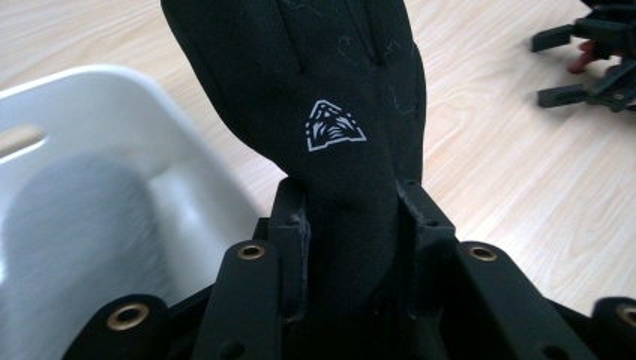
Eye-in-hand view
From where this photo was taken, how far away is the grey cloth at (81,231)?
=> Depth: 9.0in.
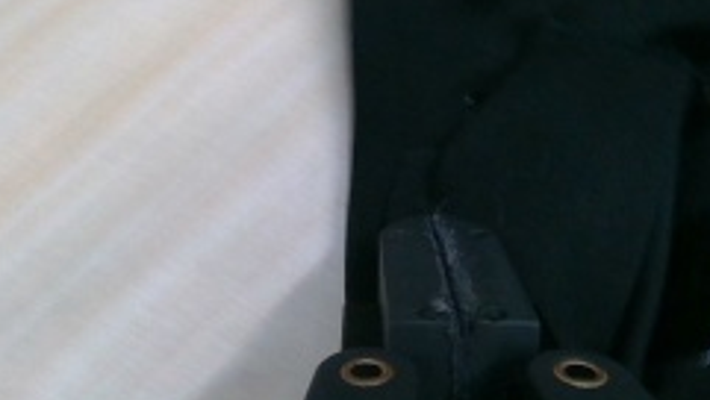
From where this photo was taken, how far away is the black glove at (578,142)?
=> Depth: 4.5in.
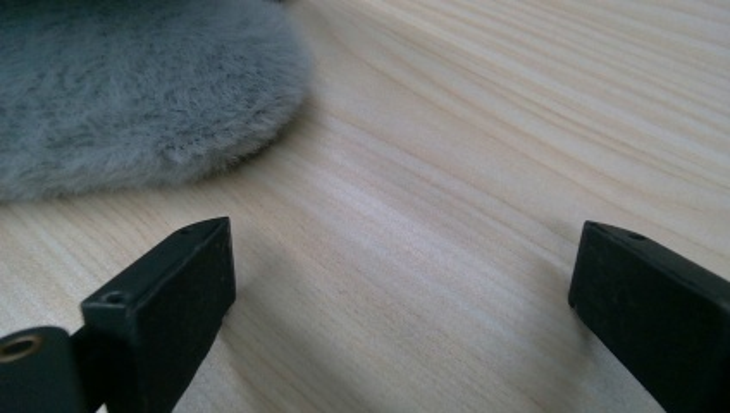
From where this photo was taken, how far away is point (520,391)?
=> Depth: 3.6in.
